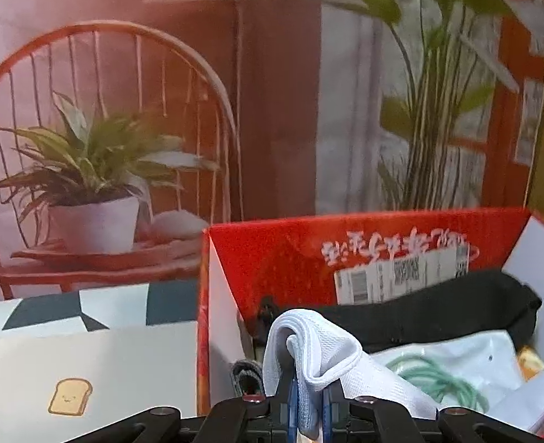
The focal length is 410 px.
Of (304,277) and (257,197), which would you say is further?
(257,197)

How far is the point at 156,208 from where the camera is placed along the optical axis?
569 millimetres

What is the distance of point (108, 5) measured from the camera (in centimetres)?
43.6

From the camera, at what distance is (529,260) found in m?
0.321

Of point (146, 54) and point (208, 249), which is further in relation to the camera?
point (146, 54)

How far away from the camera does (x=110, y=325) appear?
40.4 centimetres

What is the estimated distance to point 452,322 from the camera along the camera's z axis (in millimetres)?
288

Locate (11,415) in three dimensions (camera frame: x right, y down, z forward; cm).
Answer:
(-24.0, 16.2, 28.8)

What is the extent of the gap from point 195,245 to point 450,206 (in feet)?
1.305

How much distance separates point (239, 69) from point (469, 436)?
49.9 centimetres

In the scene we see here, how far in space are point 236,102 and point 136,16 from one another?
0.176m

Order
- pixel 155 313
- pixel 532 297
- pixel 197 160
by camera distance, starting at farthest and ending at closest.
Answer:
pixel 197 160 > pixel 155 313 > pixel 532 297

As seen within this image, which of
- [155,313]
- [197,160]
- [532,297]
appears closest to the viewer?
[532,297]

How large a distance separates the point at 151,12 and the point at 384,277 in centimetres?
40.9

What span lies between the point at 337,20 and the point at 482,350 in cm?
42.6

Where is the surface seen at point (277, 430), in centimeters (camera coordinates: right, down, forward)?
(0.1, 4.9, 8.9)

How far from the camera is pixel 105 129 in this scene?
1.667 feet

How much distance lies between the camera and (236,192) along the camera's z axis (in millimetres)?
578

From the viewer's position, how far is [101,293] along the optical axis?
465 mm

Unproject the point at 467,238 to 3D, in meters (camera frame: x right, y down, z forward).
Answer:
(0.170, 0.011, 0.335)

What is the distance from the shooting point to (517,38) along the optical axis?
503mm

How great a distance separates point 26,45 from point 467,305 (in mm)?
578

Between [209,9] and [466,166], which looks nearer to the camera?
[209,9]
